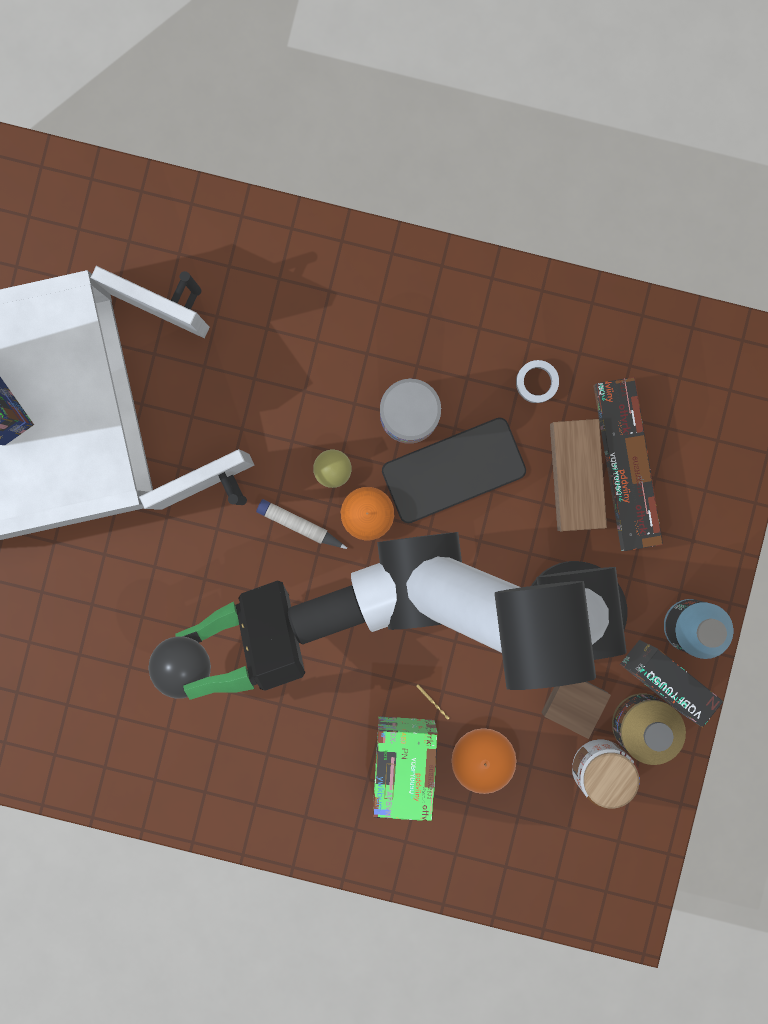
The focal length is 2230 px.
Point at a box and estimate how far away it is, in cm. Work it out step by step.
Position in the image: (628, 464)
Edges: (613, 380), (642, 547)
Span in the image = √((642 − 613)² + (547 − 380)²) = 169 px
True span ≈ 18.7 cm
Depth = focal length × true span ÷ span in the image = 2230 × 18.7 ÷ 169 = 246.8 cm
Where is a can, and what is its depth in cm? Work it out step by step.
Position in the image: (410, 410)
Edges: (410, 379), (410, 443)
Span in the image = 443 − 379 = 64 px
True span ≈ 6.9 cm
Depth = focal length × true span ÷ span in the image = 2230 × 6.9 ÷ 64 = 240.4 cm
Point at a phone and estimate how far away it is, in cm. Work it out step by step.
Position in the image: (454, 470)
Edges: (391, 495), (516, 445)
Span in the image = √((516 − 391)² + (495 − 445)²) = 135 px
True span ≈ 15.2 cm
Depth = focal length × true span ÷ span in the image = 2230 × 15.2 ÷ 135 = 251.1 cm
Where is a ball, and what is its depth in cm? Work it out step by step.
Position in the image: (332, 468)
Edges: (319, 455), (345, 481)
Span in the image = √((345 − 319)² + (481 − 455)²) = 37 px
True span ≈ 4.1 cm
Depth = focal length × true span ÷ span in the image = 2230 × 4.1 ÷ 37 = 247.1 cm
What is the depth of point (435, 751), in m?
2.342
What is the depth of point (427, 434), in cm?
239.2
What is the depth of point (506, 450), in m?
2.502
